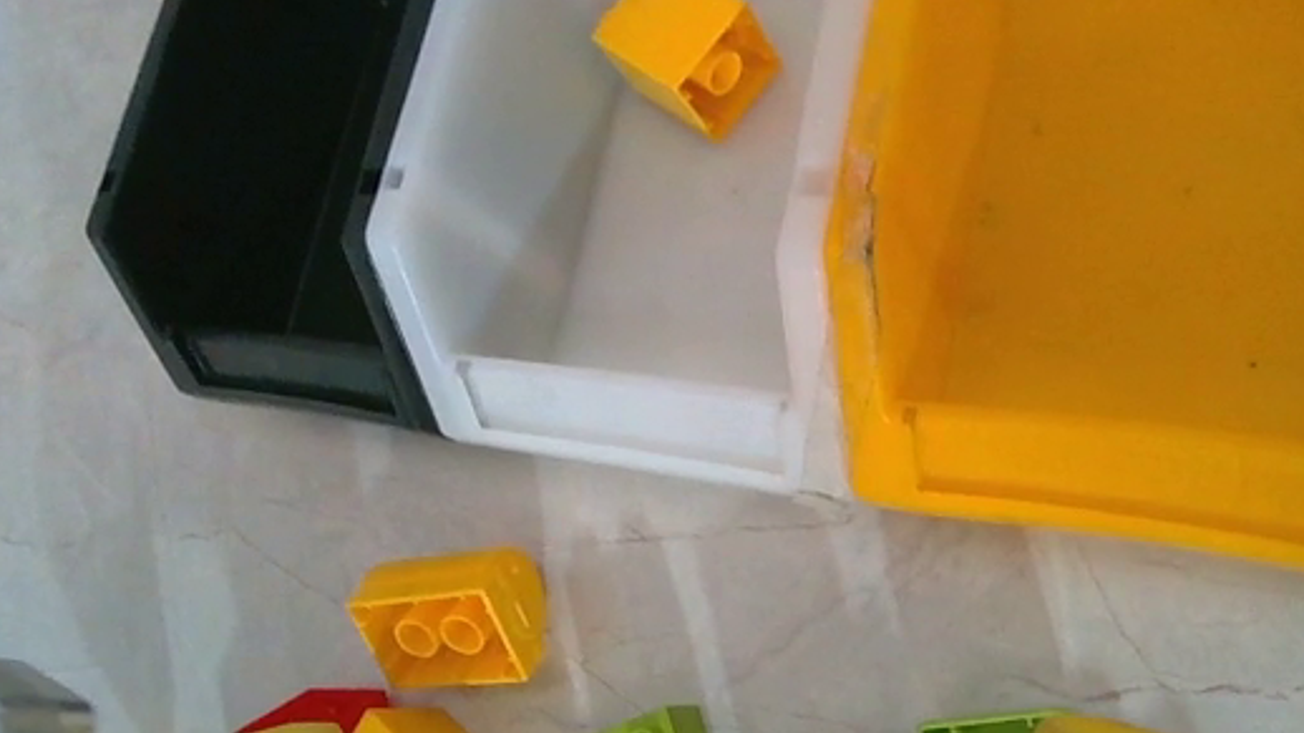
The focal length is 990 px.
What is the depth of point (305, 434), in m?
0.351
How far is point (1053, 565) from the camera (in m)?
0.233
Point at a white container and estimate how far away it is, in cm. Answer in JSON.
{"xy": [600, 275], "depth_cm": 30.8}
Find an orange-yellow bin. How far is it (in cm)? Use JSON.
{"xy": [1161, 232], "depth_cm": 23.7}
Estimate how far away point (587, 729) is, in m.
0.274
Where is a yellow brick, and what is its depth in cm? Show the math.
Pixel: (461, 620)
Opposite edges: (360, 630), (546, 612)
Apparent size = sqrt((546 - 360)^2 + (630 - 612)^2) = 187 px
True size ≈ 5.3 cm
Distance = focal length * true size / apparent size = 990 * 5.3 / 187 = 28.1 cm
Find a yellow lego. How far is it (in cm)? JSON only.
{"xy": [678, 36], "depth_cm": 27.8}
